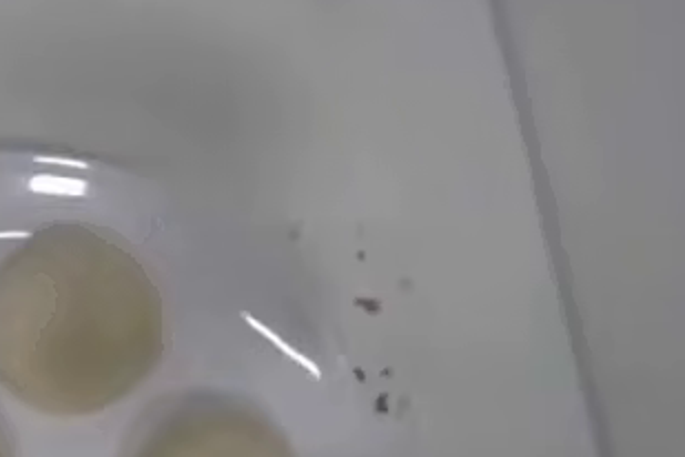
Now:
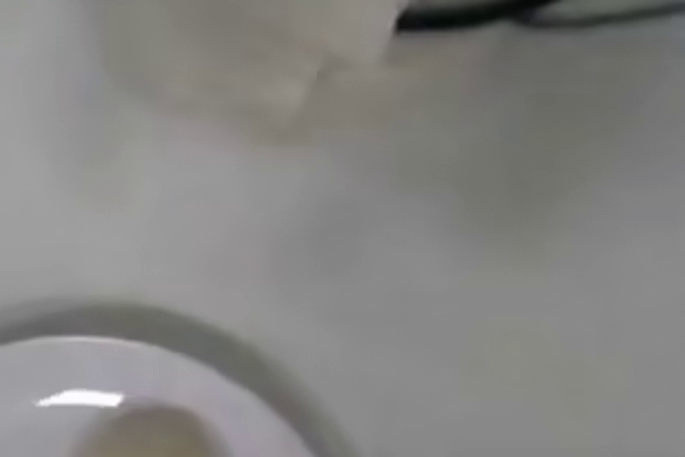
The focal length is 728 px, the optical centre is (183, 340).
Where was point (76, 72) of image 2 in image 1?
out of view
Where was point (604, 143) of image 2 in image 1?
out of view
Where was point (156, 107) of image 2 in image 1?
out of view
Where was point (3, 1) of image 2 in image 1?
out of view
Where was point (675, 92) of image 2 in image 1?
out of view
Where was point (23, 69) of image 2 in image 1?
out of view
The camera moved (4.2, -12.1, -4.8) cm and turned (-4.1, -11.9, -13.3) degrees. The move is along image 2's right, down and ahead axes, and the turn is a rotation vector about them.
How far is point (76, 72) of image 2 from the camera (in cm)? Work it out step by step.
Match in image 1: out of view, so can't triangulate
Depth by eye ≈ 39.8 cm
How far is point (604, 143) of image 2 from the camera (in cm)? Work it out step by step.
Match in image 1: out of view, so can't triangulate
Depth by eye ≈ 42.3 cm
